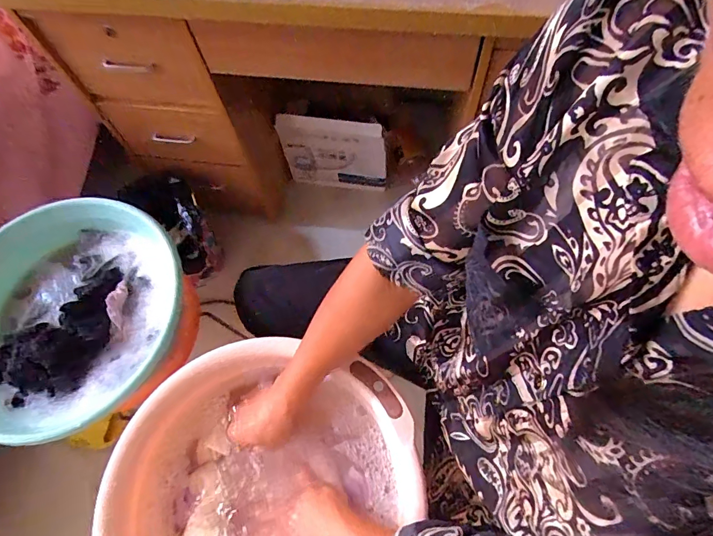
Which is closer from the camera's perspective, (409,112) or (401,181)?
(409,112)

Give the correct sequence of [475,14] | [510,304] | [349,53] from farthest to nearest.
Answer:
[349,53], [475,14], [510,304]

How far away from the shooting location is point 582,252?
0.772 feet

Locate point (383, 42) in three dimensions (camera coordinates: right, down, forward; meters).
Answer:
(0.041, -0.340, 0.619)

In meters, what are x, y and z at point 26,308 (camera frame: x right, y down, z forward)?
(-0.526, 0.064, 0.654)

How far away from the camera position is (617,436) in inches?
8.56

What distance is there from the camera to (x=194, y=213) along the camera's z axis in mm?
1010

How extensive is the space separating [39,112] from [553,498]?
1132 mm

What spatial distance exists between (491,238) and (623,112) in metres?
0.105

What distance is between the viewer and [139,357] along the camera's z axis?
587 mm

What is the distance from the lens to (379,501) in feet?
1.606

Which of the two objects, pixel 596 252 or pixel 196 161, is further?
pixel 196 161

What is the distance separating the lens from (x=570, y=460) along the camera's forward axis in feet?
0.824

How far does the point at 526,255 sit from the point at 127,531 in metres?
0.536

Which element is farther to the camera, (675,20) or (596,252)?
(596,252)

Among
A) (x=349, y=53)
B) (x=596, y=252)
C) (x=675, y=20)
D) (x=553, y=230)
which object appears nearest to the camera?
(x=675, y=20)

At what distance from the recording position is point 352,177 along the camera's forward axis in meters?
1.277

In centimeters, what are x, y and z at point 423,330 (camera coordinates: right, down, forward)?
(9.2, 8.5, 56.2)

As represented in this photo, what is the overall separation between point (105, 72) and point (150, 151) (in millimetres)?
207

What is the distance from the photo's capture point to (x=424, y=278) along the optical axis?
38.3 cm

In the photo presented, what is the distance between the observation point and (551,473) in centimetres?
26.9

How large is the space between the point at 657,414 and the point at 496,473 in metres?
0.208

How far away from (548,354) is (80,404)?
585 mm
